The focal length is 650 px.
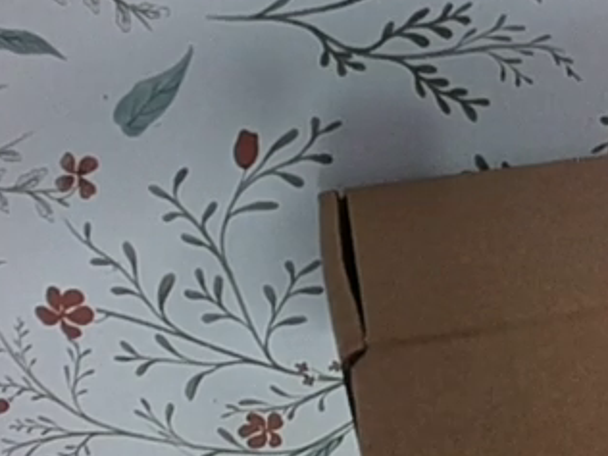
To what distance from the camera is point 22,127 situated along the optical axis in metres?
0.19

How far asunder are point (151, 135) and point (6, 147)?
49 mm

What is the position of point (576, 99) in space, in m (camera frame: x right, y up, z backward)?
(0.084, 0.040, -0.188)

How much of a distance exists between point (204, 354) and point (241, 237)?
0.139ft

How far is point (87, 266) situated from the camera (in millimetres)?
205

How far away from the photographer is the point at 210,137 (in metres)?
0.19

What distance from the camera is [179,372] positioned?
0.703 ft

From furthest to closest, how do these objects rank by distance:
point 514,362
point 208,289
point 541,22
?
point 208,289 > point 541,22 > point 514,362

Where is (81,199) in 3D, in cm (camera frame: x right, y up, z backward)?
(-7.0, 0.8, -19.9)

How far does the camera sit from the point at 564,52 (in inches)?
7.25

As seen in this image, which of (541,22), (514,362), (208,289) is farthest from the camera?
(208,289)

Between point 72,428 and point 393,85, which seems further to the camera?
point 72,428

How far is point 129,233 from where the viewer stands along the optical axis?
202mm

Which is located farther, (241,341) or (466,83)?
(241,341)

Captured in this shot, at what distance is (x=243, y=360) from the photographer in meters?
0.21

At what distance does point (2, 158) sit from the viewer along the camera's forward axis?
0.643 feet

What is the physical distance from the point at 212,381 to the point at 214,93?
0.09 m

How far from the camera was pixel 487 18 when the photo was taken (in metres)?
0.18

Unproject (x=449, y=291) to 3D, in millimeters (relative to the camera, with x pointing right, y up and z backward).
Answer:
(27, -12, -121)

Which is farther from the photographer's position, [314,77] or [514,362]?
[314,77]

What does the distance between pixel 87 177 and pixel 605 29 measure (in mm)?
168

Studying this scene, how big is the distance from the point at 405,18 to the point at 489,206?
63 mm

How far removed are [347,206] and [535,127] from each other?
6.4 centimetres
